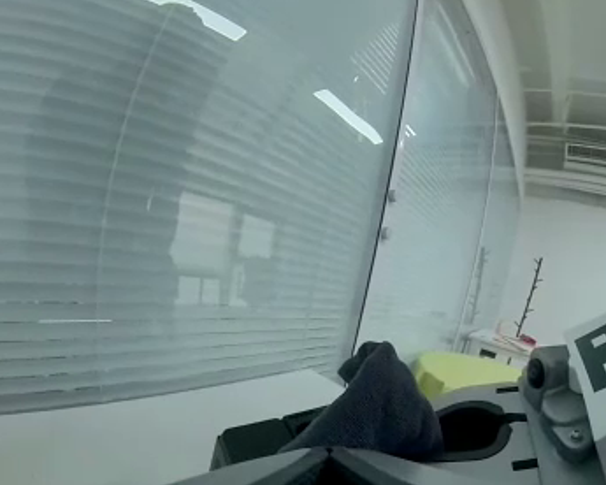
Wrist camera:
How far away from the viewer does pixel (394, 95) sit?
0.661 meters
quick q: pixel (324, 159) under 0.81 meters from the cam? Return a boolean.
true
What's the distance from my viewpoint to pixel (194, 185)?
0.368 meters
